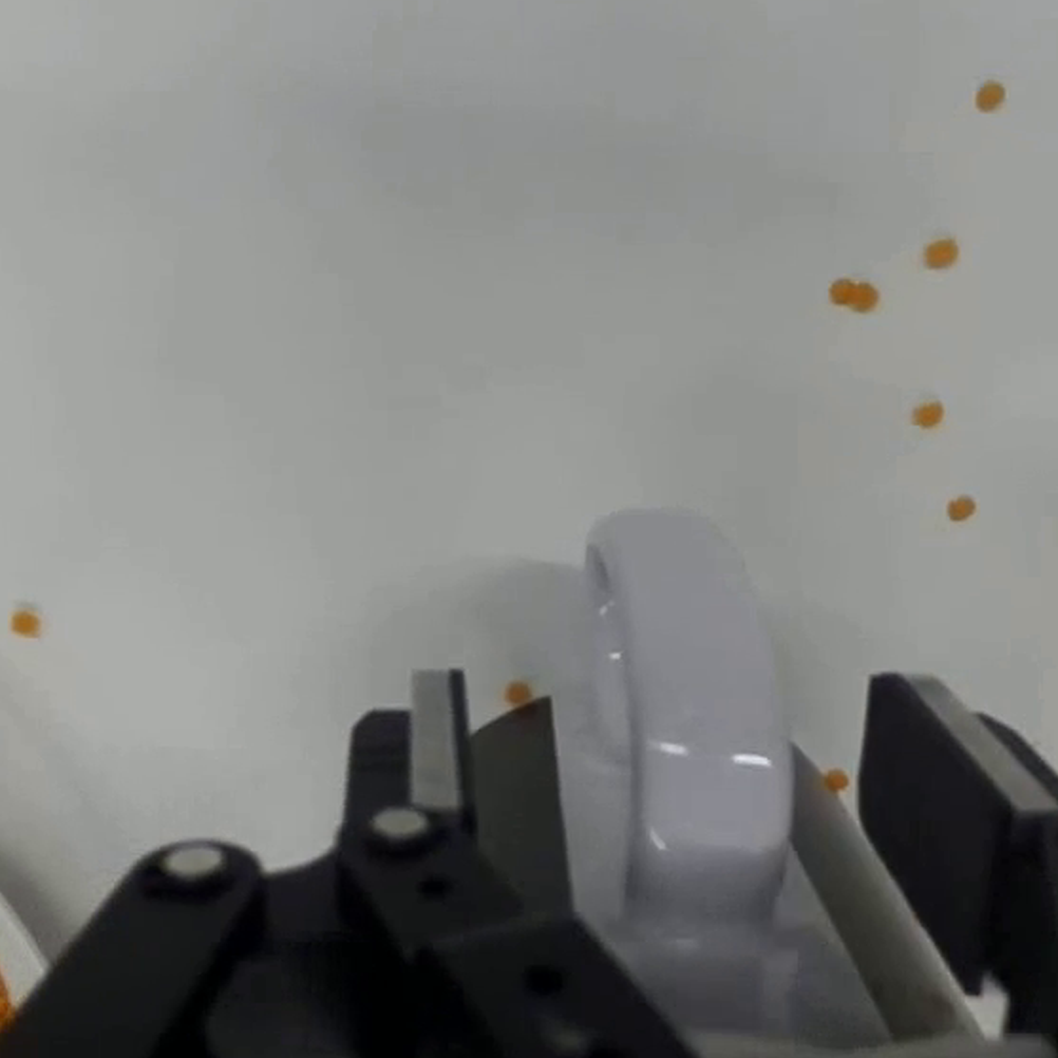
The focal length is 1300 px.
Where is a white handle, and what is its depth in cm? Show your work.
Location: (682, 642)
Opposite edges: (664, 510), (720, 922)
Size in pixels = √((720 - 664)² + (922 - 510)²) = 416 px
Physical size ≈ 5.2 cm
Distance = focal length × physical size / size in pixels = 1300 × 5.2 / 416 = 16.2 cm
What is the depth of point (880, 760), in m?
0.16
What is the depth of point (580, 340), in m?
0.20
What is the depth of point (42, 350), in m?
0.21
